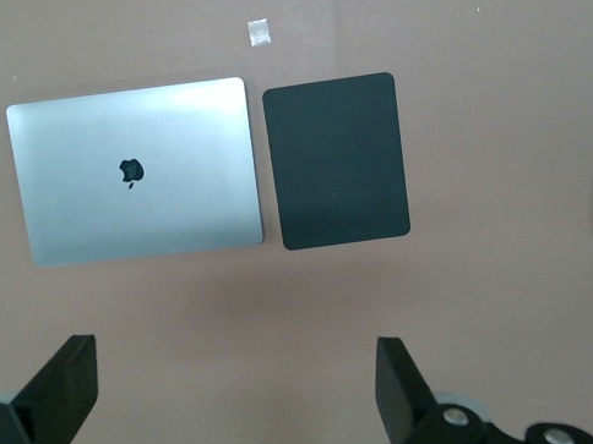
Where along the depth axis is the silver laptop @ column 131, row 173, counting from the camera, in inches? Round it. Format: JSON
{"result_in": 23}
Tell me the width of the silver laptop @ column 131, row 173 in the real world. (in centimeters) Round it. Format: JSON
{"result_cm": 21}
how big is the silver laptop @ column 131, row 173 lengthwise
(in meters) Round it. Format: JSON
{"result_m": 0.30}
